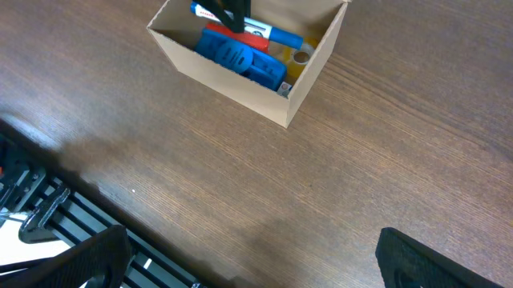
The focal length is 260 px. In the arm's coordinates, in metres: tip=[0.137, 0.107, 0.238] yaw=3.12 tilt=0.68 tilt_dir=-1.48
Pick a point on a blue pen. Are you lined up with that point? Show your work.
Blue pen: pixel (255, 27)
Where the gripper would land, going straight down: (271, 216)
Gap right in the picture ≈ -0.014 m
Gap up in the picture ≈ 0.211 m
Picture right, in the arm's axes = (cos(yaw), sin(yaw)) = (cos(3.12), sin(3.12)) = (-1.000, 0.022)
Picture up, in the arm's axes = (-sin(yaw), cos(yaw)) = (-0.022, -1.000)
Move = gap right × picture right + gap up × picture up = -0.014 × (-1.000, 0.022) + 0.211 × (-0.022, -1.000) = (0.009, -0.211) m
Goal = tip + move = (0.137, 0.107) + (0.009, -0.211) = (0.146, -0.104) m
Length of the move = √(0.009² + (-0.211)²) = 0.211 m
Lined up (within 0.02 m)? 0.211 ≥ 0.02, so no
